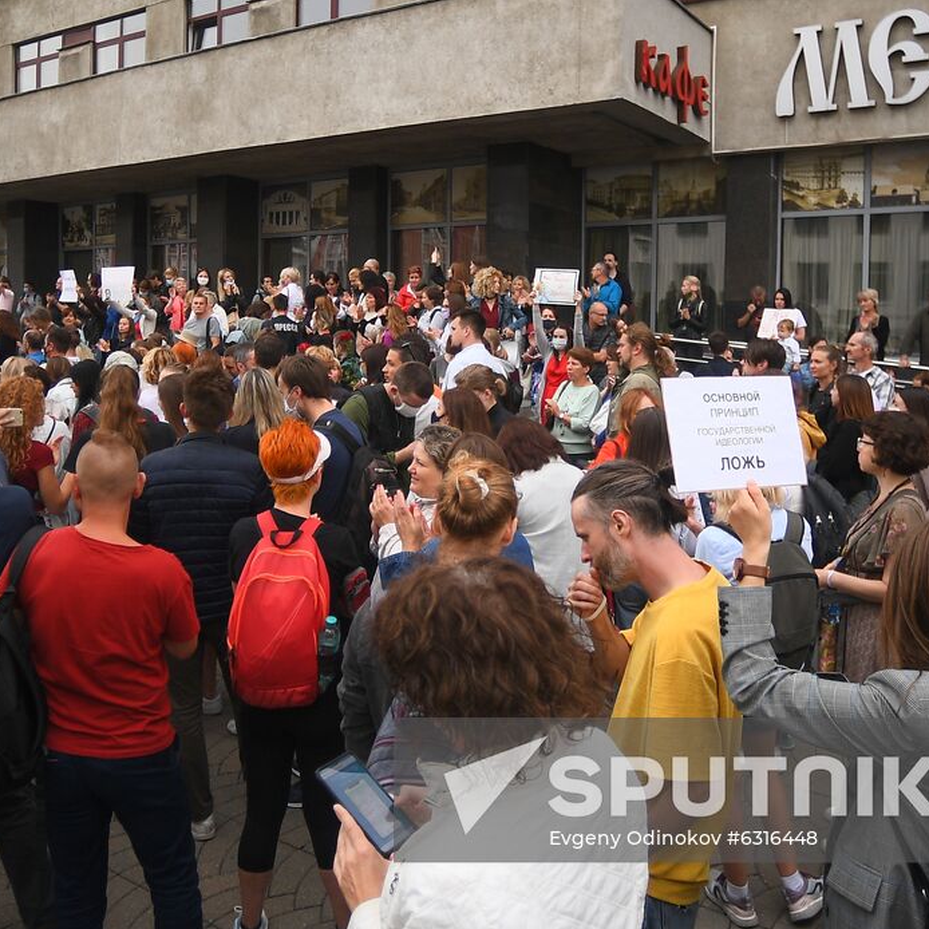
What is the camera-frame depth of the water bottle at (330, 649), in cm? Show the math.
Edges: (332, 614), (324, 693)
Actual span across the line of sight: about 27.3 cm
Span in the image = sqrt((332 - 324)^2 + (693 - 614)^2) = 79 px
Focal length: about 960 px
Depth = focal length * actual span / span in the image = 960 * 27.3 / 79 = 331.7 cm
